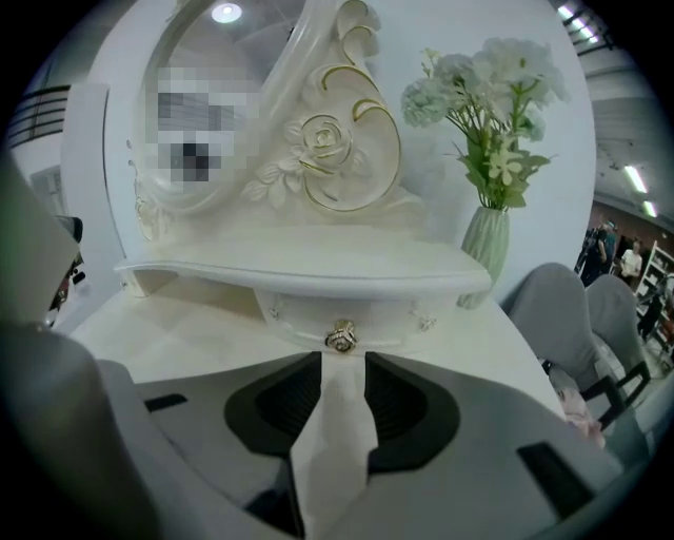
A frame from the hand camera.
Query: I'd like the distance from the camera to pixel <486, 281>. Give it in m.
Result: 0.072 meters
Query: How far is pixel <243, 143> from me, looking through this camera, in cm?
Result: 15.5 centimeters
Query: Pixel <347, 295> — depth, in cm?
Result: 7.8 centimeters
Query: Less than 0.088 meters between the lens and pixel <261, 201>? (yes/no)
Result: No
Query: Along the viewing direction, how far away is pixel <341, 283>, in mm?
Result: 77 millimeters
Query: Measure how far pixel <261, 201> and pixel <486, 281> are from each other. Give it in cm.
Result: 25.4 centimeters
